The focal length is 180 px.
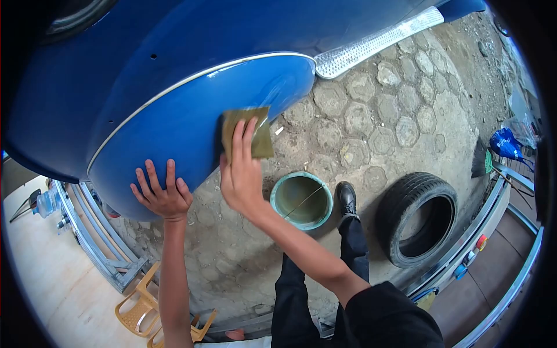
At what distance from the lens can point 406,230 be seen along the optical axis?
1033 mm

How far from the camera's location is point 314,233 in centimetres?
104.4

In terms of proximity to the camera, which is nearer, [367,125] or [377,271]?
[367,125]

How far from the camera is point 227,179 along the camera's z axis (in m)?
0.296

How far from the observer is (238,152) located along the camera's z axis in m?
0.304

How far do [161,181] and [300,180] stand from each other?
804 mm

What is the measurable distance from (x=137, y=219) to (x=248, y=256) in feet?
3.506

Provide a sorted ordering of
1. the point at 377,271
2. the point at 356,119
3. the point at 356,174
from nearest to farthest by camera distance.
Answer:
the point at 356,119, the point at 356,174, the point at 377,271

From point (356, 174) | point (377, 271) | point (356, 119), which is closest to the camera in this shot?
point (356, 119)

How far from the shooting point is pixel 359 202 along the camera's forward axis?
40.02 inches

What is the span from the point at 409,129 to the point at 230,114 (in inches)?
42.30

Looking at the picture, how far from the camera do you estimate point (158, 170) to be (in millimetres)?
249

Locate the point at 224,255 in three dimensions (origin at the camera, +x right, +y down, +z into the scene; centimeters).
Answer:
(-40.4, 58.0, 125.3)

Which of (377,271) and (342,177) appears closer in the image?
(342,177)

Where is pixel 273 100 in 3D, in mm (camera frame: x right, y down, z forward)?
(-7, -157, 323)

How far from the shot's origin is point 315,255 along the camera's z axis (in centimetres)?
31.5

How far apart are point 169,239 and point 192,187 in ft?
0.407

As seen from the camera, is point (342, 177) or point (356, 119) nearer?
point (356, 119)

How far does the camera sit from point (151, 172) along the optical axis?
9.33 inches

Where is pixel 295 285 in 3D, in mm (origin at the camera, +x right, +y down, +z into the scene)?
(83, 465, 691)

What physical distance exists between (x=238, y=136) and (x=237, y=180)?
7.6cm

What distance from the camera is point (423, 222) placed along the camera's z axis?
1.016 metres

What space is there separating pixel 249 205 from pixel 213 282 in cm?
145.2
